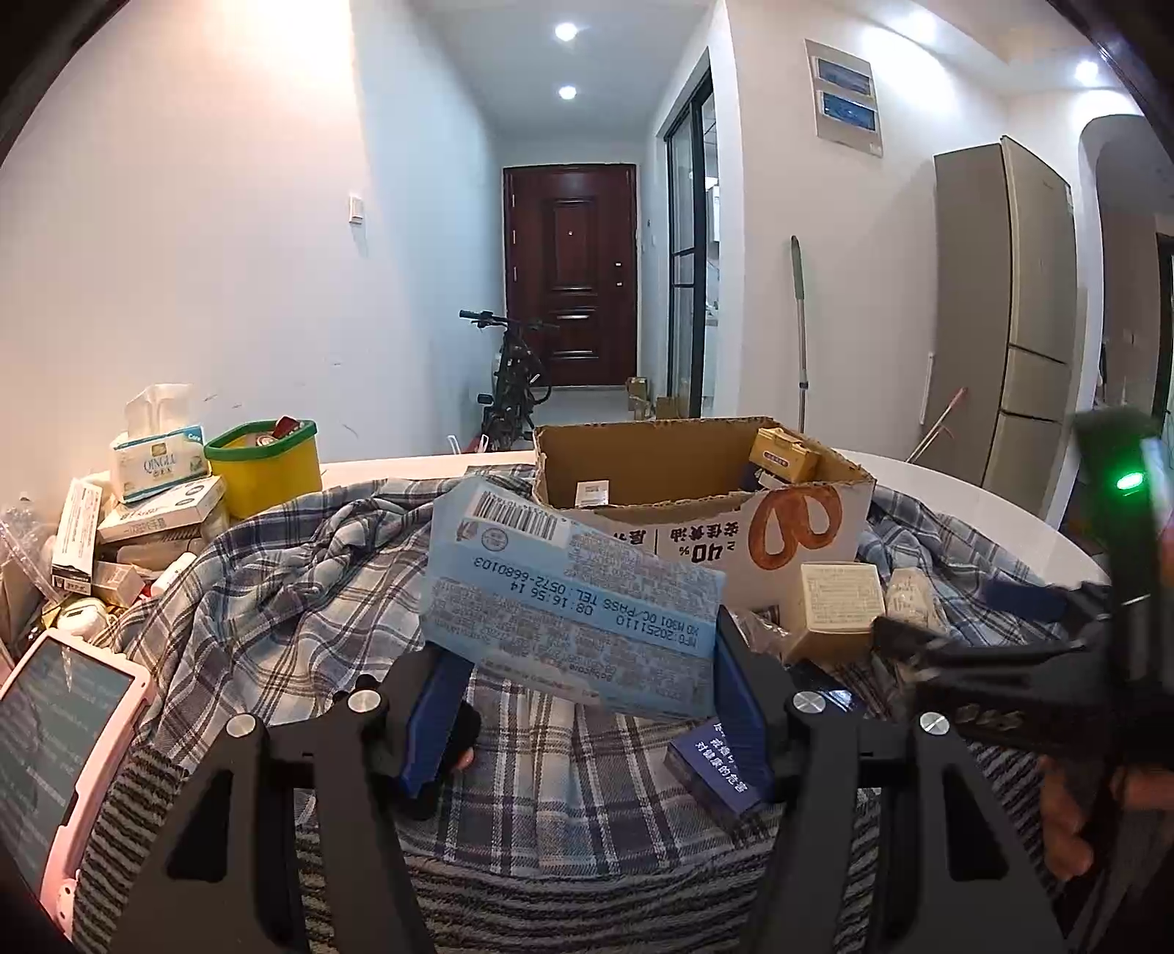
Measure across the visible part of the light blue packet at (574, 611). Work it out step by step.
True size ~ 3.9 cm
Opposite edges: (542, 691), (606, 534)
Size in the image = sqrt((606 - 542)**2 + (691 - 534)**2) = 170 px
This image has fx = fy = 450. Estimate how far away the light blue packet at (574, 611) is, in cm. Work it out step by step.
Distance = focal length * true size / size in the image = 450 * 3.9 / 170 = 10.3 cm
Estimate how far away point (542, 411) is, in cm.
357.6
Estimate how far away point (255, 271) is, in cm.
67.7
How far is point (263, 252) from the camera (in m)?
0.684
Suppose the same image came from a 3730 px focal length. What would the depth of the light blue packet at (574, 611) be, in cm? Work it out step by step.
Distance = focal length * true size / size in the image = 3730 * 3.9 / 170 = 85.6 cm
